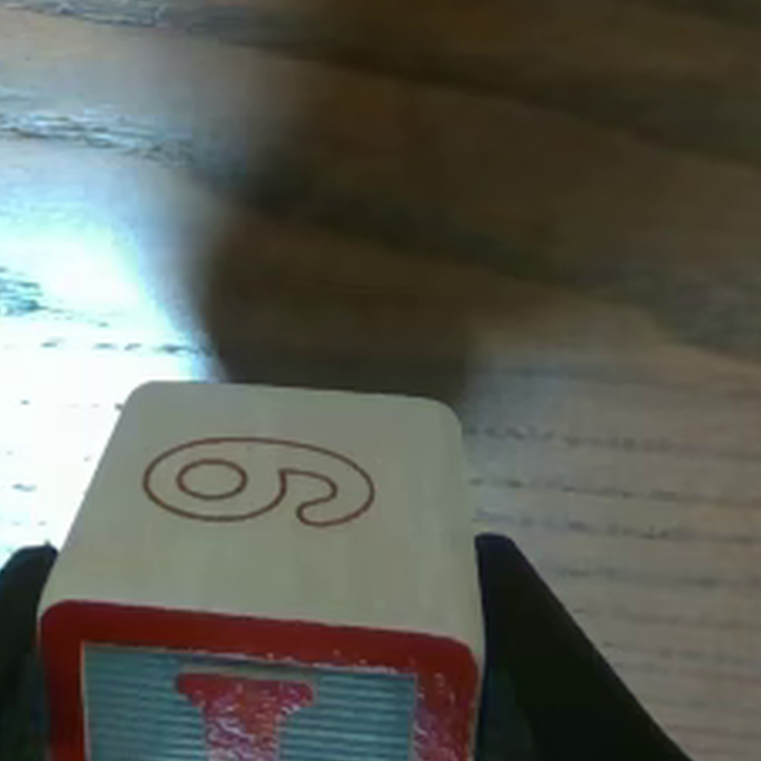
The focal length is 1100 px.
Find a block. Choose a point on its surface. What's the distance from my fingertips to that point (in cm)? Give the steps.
Where the fingertips would meet: at (233, 632), depth ≈ 9.5 cm
Block: at (264, 617), depth ≈ 7.0 cm
Forward = object depth - fingertip depth = 7.0 - 9.5 = -2.5 cm
Right of the fingertips ≈ 0.2 cm
Down from the fingertips ≈ -1.0 cm
Total distance = sqrt(forward^2 + right^2 + down^2) = sqrt((-2.5)^2 + 0.2^2 + (-1.0)^2) = 2.7 cm
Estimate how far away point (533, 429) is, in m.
0.12
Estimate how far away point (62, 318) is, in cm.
12.0
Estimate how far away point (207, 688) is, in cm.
7.2
